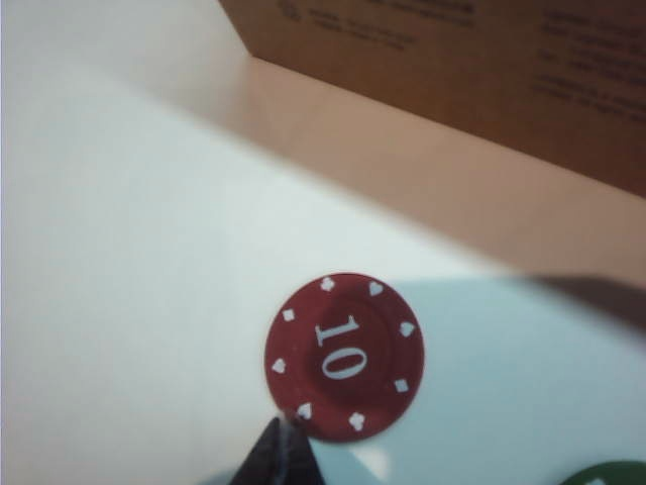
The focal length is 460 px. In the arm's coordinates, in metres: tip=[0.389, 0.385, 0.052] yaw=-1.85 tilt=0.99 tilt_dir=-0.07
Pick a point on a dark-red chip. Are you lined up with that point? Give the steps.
Dark-red chip: at (343, 356)
Going straight down, the gripper lands at: (305, 421)
Error right in the picture ≈ 0.009 m
Error up in the picture ≈ 0.015 m
Picture right, in the arm's axes = (cos(yaw), sin(yaw)) = (cos(-1.85), sin(-1.85)) = (-0.276, -0.961)
Picture up, in the arm's axes = (-sin(yaw), cos(yaw)) = (0.961, -0.276)
Move = error right × picture right + error up × picture up = 0.009 × (-0.276, -0.961) + 0.015 × (0.961, -0.276) = (0.012, -0.013) m
Target = tip + move = (0.389, 0.385) + (0.012, -0.013) = (0.401, 0.372) m
Length of the move = √(0.012² + (-0.013)²) = 0.018 m
Lined up (within 0.02 m)? 0.018 < 0.02, so yes
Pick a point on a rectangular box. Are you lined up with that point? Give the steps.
Rectangular box: at (454, 61)
Going straight down, the gripper lands at: (305, 421)
Error right in the picture ≈ 0.041 m
Error up in the picture ≈ 0.071 m
Picture right, in the arm's axes = (cos(yaw), sin(yaw)) = (cos(-1.85), sin(-1.85)) = (-0.276, -0.961)
Picture up, in the arm's axes = (-sin(yaw), cos(yaw)) = (0.961, -0.276)
Move = error right × picture right + error up × picture up = 0.041 × (-0.276, -0.961) + 0.071 × (0.961, -0.276) = (0.057, -0.059) m
Target = tip + move = (0.389, 0.385) + (0.057, -0.059) = (0.446, 0.326) m
Length of the move = √(0.057² + (-0.059)²) = 0.082 m
Lined up (within 0.02 m)? 0.082 ≥ 0.02, so no
